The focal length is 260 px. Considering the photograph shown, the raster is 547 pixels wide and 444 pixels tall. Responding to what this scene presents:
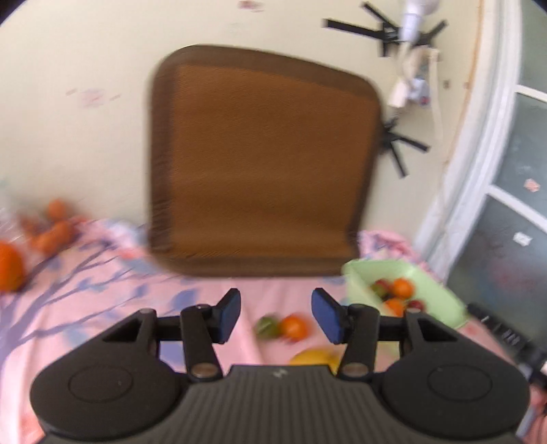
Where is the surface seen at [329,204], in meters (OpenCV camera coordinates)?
(0.088, -0.055, 0.443)

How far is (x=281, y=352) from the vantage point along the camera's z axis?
0.249 metres

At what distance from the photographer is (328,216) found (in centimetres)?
45.5

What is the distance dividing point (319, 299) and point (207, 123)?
293mm

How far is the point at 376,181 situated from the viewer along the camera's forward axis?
1.589ft

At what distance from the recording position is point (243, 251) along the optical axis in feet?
1.307

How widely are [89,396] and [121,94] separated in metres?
0.368

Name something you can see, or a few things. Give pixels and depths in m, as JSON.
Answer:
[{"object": "pink sheet", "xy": [103, 290], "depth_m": 0.246}, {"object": "green bowl", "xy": [444, 301], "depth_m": 0.342}, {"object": "yellow fruit", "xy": [316, 357], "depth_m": 0.190}, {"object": "brown mat", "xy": [267, 164], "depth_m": 0.376}, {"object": "small green fruit", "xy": [267, 326], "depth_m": 0.251}]

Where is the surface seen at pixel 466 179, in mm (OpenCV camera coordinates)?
(466, -141, 503)

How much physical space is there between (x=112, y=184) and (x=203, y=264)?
0.191m

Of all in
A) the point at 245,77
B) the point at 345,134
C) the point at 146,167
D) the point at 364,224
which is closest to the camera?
the point at 245,77

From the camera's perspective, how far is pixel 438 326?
0.076 metres

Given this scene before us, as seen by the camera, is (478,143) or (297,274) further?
(478,143)

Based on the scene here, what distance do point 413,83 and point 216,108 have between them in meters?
0.320

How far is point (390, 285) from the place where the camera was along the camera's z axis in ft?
1.322

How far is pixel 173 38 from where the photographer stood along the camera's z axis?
0.809 feet

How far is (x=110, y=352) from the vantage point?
5.7 centimetres
